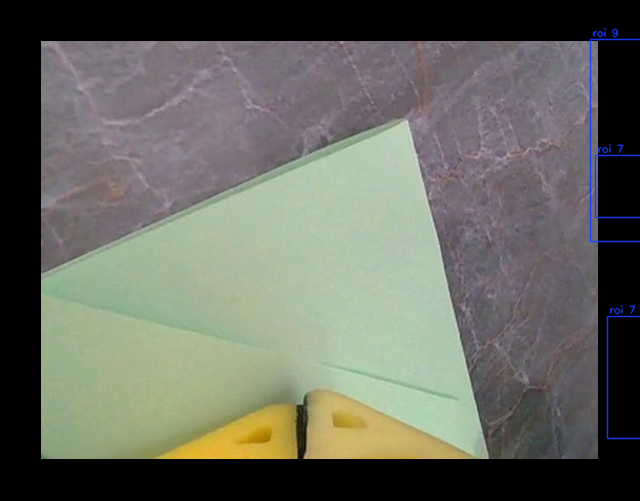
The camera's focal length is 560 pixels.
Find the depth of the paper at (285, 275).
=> 9.2 centimeters
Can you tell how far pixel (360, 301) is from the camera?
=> 10.3 centimeters
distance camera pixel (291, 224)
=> 9.3 centimeters
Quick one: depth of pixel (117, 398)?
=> 7.6 centimeters
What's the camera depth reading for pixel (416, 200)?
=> 11.2 centimeters
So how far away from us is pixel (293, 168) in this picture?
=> 9.5 centimeters
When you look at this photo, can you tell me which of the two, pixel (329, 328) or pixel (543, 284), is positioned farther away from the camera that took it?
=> pixel (543, 284)
